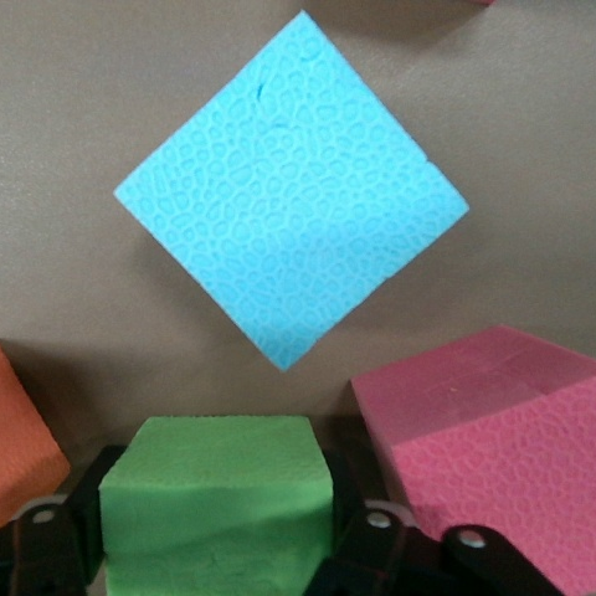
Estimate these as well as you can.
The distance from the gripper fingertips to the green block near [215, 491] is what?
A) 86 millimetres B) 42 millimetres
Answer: B
